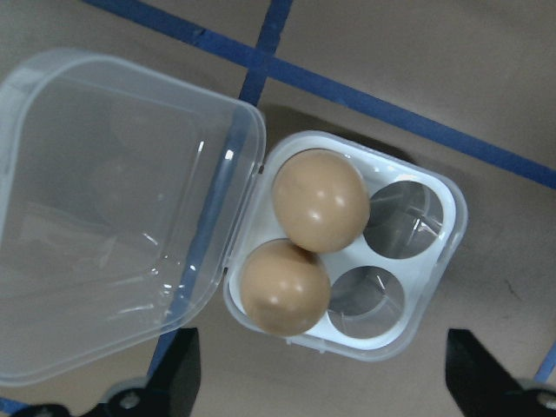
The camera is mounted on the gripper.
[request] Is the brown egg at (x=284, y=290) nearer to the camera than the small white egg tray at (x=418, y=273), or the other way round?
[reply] brown egg
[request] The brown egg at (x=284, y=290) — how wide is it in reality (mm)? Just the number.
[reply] 41
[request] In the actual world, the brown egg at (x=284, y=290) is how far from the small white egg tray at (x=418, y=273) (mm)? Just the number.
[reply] 75
